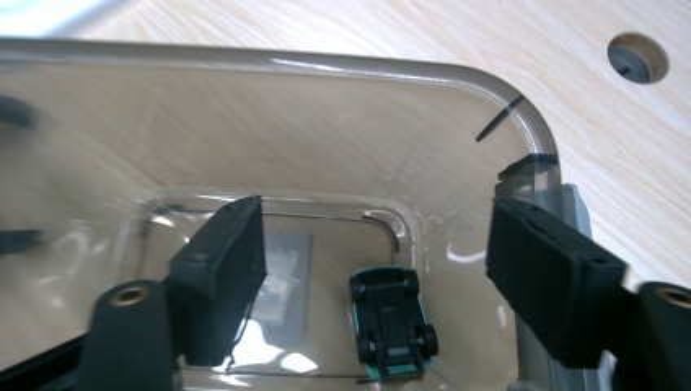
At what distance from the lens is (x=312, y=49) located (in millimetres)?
281

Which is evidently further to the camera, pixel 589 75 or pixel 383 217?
pixel 589 75

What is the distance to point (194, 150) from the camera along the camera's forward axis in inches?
10.06

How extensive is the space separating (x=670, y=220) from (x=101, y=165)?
1.339 feet

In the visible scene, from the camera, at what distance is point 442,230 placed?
0.803 ft

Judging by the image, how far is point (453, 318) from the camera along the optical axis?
23.0cm

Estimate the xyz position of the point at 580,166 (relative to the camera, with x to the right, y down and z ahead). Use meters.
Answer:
(0.175, -0.021, 0.261)

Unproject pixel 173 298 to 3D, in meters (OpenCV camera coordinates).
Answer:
(-0.032, 0.020, 0.067)

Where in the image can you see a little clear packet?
(286, 282)

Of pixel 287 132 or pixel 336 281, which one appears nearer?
pixel 336 281

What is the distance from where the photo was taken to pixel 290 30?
0.937ft

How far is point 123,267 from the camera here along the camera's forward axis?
0.23 m

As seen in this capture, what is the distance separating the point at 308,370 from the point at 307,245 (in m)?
0.08

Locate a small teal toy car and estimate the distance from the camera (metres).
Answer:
(391,321), 0.188 metres

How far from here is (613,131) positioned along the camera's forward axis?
0.27 meters

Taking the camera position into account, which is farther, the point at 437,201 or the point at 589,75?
the point at 589,75

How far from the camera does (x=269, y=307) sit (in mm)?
227

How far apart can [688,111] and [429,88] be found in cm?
28.0

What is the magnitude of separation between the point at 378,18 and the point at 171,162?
0.20 metres
